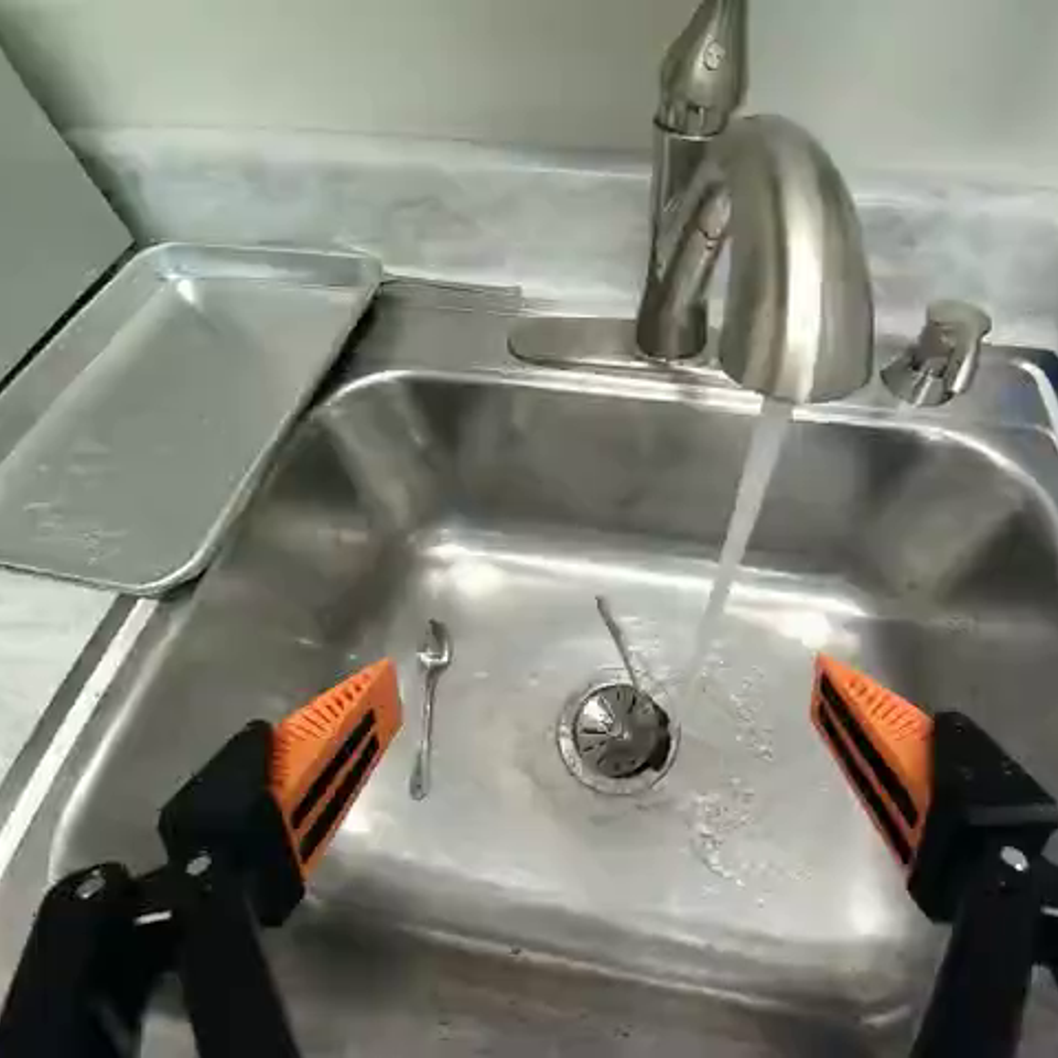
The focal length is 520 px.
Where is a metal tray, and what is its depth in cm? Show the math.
Location: (153, 419)
Endpoints: (21, 569), (311, 249)
Apparent span = √((311 - 21)² + (569 - 249)²) = 432 px
Real span ≈ 32.5 cm
Depth = focal length · real span / apparent span = 520 · 32.5 / 432 = 39.1 cm
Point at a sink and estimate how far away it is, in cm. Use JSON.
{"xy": [514, 893], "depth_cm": 41.9}
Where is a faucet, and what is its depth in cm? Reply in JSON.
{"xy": [796, 267], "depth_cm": 16.2}
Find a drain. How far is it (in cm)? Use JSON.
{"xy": [616, 730], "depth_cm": 48.4}
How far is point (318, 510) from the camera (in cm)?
40.9
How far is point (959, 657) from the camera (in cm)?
41.1
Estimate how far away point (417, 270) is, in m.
0.470
